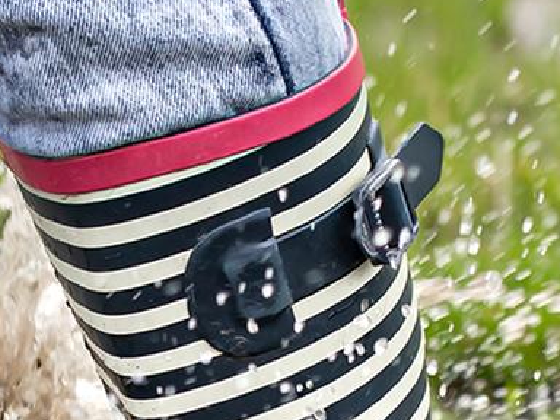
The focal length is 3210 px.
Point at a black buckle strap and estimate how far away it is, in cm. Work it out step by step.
Position in the image: (306, 254)
Edge pixels: (197, 324), (442, 156)
Size in pixels = sqrt((442 - 197)**2 + (324 - 156)**2) = 297 px
Actual size ~ 10.5 cm
Depth = focal length * actual size / size in pixels = 3210 * 10.5 / 297 = 113.5 cm
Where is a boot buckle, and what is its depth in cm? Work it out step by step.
Position in the image: (395, 194)
Edge pixels: (371, 258), (425, 124)
Size in pixels = sqrt((425 - 371)**2 + (258 - 124)**2) = 144 px
Actual size ~ 5.2 cm
Depth = focal length * actual size / size in pixels = 3210 * 5.2 / 144 = 115.9 cm
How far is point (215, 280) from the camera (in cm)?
112.7
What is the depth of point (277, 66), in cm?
112.1
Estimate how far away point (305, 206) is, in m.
1.140
